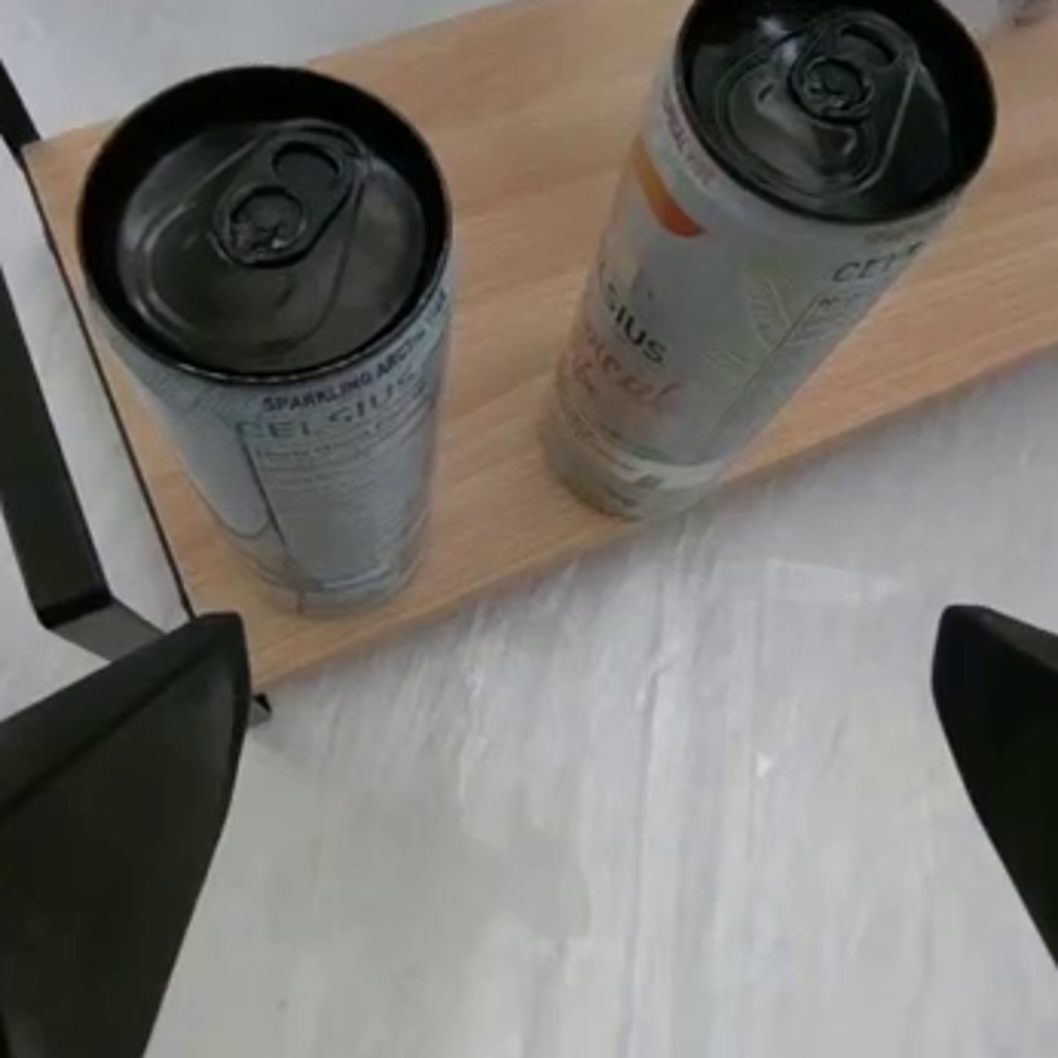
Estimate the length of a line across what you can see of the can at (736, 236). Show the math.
Actual size ~ 5.2 cm
Edges: (620, 184), (876, 300)
Size in pixels = sqrt((876 - 620)**2 + (300 - 184)**2) = 281 px
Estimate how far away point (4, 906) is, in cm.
6.2
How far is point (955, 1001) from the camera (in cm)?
30.5
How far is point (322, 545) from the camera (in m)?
0.21
